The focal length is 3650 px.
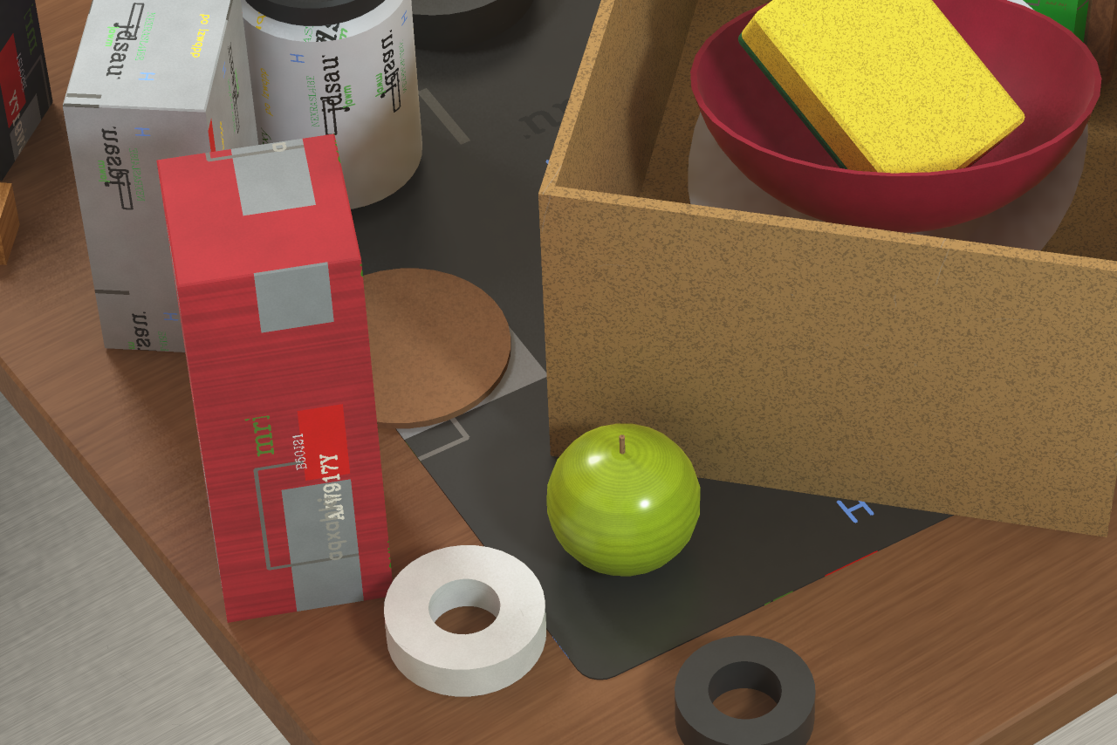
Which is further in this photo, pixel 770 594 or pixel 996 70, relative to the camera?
pixel 996 70

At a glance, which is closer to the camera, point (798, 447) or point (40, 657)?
point (798, 447)

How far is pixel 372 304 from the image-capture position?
1.772 m

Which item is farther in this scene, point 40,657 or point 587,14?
point 40,657

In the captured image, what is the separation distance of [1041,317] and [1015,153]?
0.187 metres

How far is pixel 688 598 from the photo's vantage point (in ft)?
5.398

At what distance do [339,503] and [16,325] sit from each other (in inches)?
10.12

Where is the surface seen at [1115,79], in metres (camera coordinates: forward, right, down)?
(1.869, 0.285, -0.150)

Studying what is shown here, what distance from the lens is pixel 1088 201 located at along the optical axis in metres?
1.809

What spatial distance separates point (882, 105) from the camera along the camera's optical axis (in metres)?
1.670

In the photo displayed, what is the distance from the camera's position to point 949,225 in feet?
5.502

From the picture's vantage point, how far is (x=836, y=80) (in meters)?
1.668

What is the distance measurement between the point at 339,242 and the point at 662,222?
0.157m

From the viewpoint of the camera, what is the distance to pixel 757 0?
1919 millimetres

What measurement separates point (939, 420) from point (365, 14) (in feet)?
1.124

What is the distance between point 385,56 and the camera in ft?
5.769

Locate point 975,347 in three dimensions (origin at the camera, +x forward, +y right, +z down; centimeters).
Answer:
(159.2, 18.2, -1.1)

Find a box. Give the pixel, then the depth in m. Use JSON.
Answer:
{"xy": [279, 374], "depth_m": 1.535}
